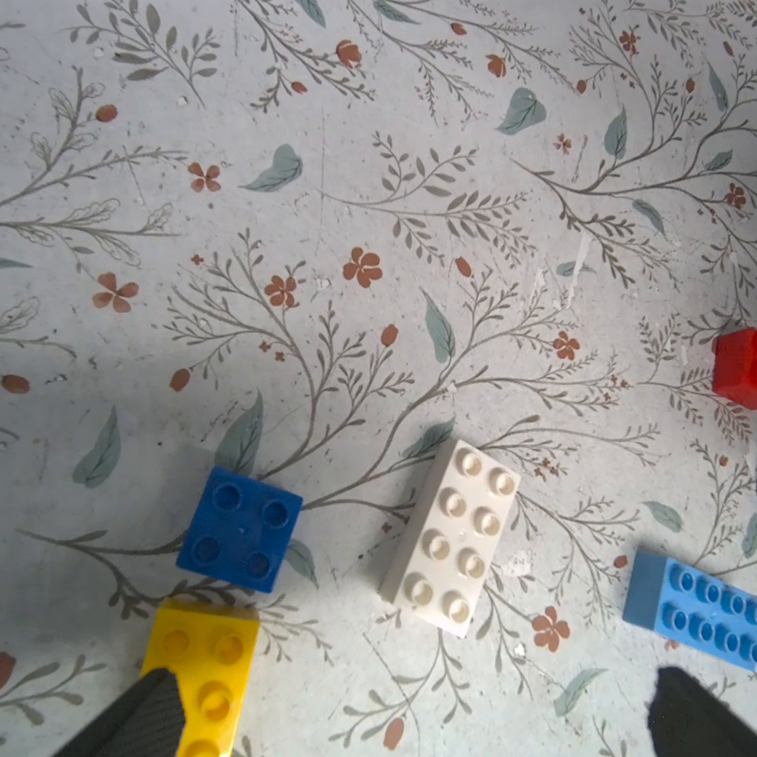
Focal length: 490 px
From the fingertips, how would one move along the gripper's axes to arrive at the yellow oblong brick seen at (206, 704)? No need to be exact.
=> 6 centimetres to the left, 5 centimetres down and 3 centimetres forward to reach the yellow oblong brick seen at (206, 704).
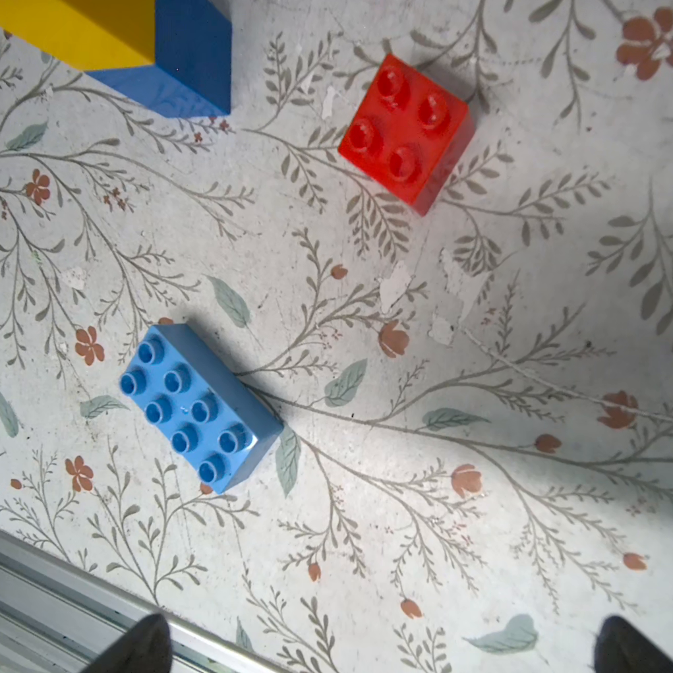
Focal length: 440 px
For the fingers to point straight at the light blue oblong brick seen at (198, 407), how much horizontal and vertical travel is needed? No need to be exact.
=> Slide 8 centimetres to the left and 0 centimetres up.
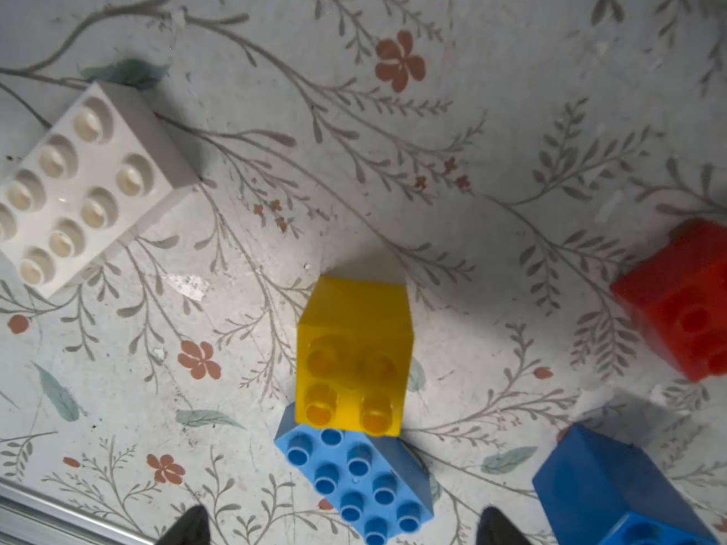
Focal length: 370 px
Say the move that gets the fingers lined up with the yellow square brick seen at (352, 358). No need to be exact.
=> Roughly 0 centimetres to the right and 3 centimetres up.
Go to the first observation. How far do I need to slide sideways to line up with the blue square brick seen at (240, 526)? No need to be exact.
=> Best guess: 6 centimetres to the left.
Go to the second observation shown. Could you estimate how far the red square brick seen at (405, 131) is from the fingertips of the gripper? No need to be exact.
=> Looks like 13 centimetres.
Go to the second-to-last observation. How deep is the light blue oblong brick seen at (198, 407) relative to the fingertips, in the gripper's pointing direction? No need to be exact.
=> 9 centimetres from the fingertips.
